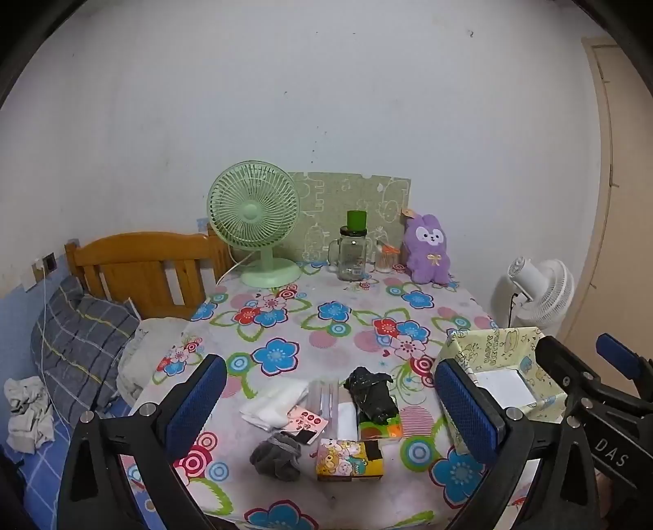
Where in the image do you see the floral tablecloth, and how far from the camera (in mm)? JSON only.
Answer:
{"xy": [326, 321], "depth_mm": 516}

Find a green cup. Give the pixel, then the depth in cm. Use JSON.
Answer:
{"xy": [356, 220], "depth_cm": 62.3}

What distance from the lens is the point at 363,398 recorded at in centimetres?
29.0

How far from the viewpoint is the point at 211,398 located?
0.09 m

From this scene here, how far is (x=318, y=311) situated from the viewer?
55.1 centimetres

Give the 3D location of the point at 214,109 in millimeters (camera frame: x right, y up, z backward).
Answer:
(-354, 540, -573)

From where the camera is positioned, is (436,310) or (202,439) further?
(436,310)

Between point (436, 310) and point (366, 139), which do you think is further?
point (366, 139)

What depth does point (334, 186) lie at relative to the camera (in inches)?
27.83

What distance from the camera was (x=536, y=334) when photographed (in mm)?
318

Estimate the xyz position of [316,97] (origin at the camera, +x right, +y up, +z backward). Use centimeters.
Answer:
(-3.8, 54.4, -57.9)

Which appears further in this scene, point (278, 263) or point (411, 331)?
point (278, 263)

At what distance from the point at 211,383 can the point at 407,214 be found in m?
0.74

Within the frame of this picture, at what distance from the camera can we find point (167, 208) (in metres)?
0.71

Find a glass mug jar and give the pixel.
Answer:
(353, 256)

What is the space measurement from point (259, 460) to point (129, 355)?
2.143ft

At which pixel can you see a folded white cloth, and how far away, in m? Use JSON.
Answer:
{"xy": [273, 405], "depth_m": 0.289}

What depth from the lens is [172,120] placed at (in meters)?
0.57

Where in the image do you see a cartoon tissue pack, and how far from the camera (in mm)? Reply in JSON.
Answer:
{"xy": [349, 458], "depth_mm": 230}

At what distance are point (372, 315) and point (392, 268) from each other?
0.27m

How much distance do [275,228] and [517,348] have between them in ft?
1.80

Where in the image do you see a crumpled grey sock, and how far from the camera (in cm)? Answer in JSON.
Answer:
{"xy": [276, 455], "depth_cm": 22.7}

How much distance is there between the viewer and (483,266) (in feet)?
2.69
